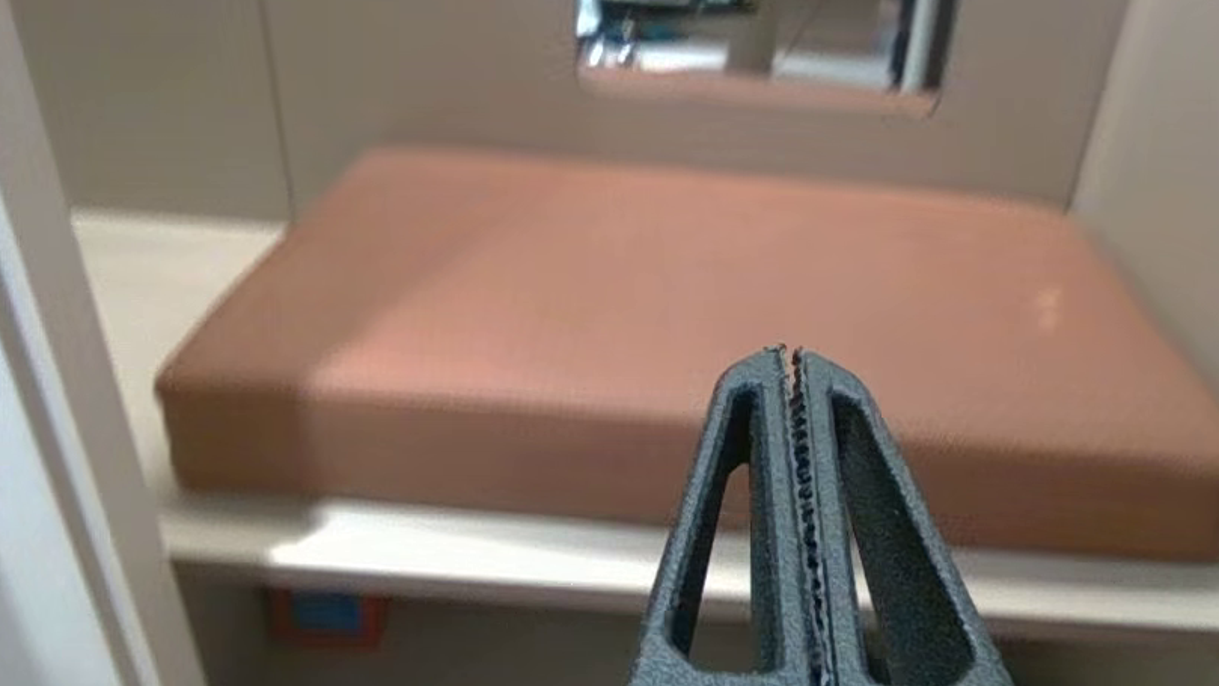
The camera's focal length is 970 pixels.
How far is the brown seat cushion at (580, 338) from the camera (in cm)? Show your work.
True size: about 67.2 cm
Edges: (213, 312), (1202, 383)
Size in the image = sqrt((1202 - 213)^2 + (383 - 312)^2) = 992 px
Distance = focal length * true size / size in the image = 970 * 67.2 / 992 = 65.7 cm
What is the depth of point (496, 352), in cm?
61.9
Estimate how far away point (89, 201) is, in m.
0.99
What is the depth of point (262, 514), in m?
0.61
